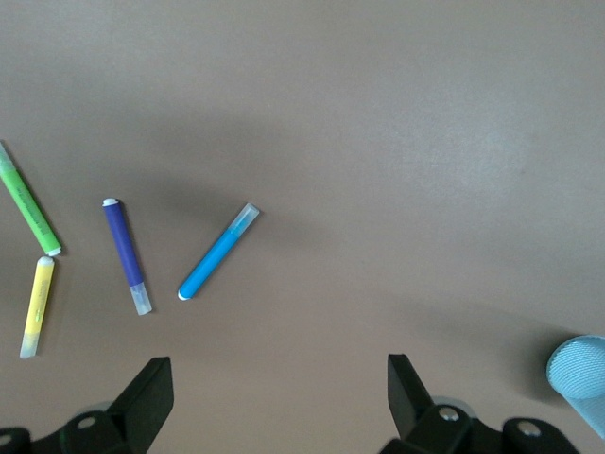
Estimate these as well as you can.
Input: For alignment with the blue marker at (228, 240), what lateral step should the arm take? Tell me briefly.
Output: About 0.067 m left.
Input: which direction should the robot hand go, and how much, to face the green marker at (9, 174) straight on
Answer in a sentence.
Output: Adjust 0.294 m left and 0.091 m up.
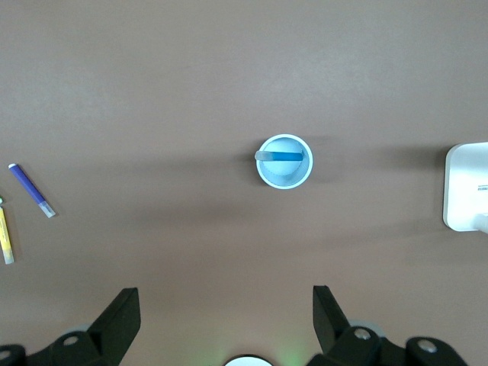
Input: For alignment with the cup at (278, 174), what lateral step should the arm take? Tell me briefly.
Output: About 0.079 m right.
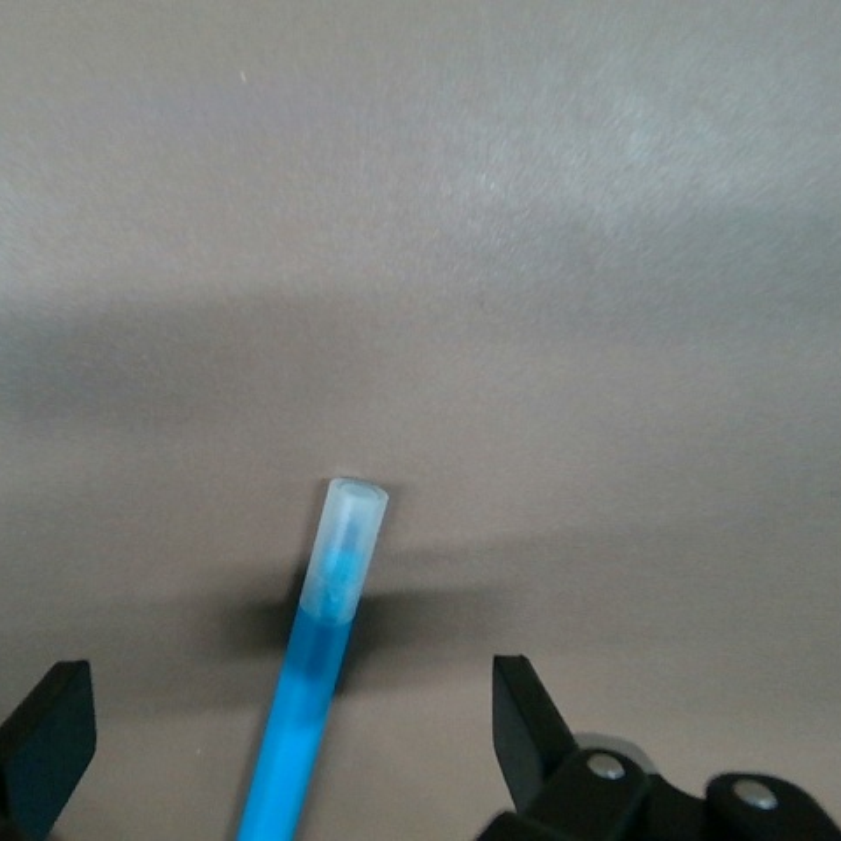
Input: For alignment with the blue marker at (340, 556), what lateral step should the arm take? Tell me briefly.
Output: About 0.011 m right.
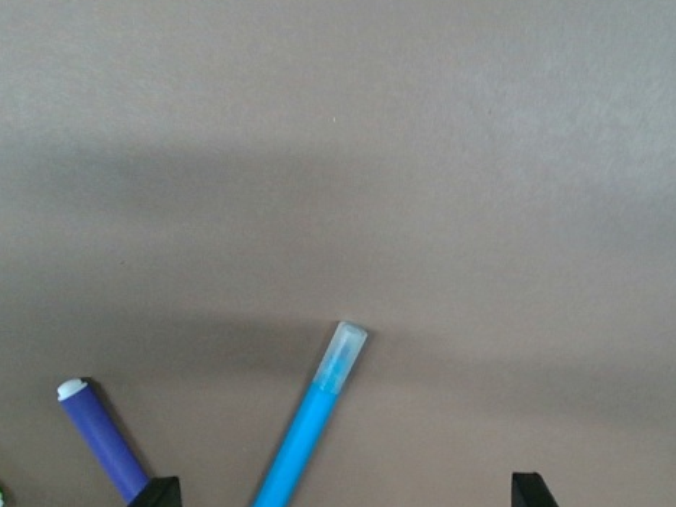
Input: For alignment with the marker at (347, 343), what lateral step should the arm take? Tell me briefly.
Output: About 0.007 m left.
